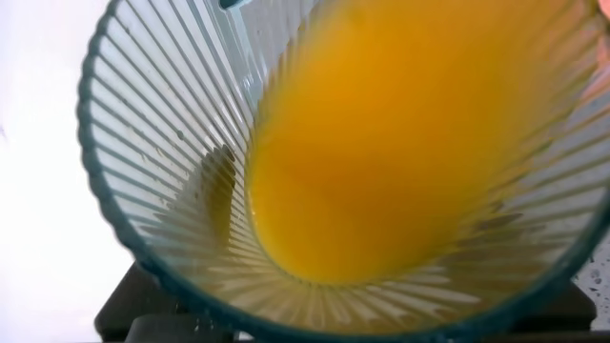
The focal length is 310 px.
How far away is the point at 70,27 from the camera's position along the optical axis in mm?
291

